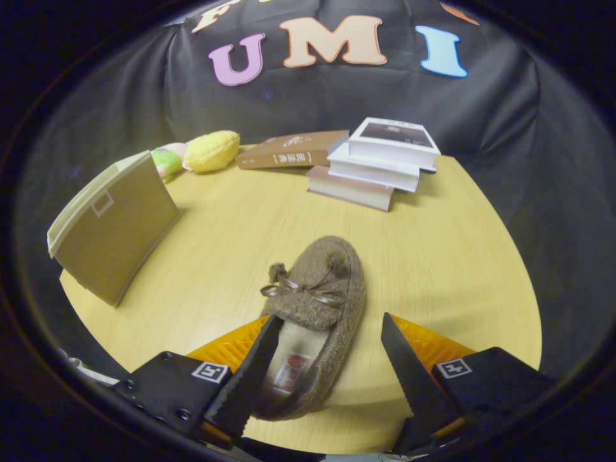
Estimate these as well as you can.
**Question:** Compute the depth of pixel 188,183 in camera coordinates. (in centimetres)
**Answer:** ~52.9 centimeters

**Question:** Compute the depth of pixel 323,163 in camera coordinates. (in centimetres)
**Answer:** ~41.7 centimeters

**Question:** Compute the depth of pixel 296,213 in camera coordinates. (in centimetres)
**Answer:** ~37.5 centimeters

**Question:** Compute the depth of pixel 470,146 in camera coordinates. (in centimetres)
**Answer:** ~55.0 centimeters

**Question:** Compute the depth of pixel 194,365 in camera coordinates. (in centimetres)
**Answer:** ~6.6 centimeters

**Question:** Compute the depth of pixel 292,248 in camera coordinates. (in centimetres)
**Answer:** ~31.9 centimeters

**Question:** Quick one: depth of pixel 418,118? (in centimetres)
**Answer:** ~56.8 centimeters

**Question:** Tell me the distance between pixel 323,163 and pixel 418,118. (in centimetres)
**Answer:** ~48.3 centimeters

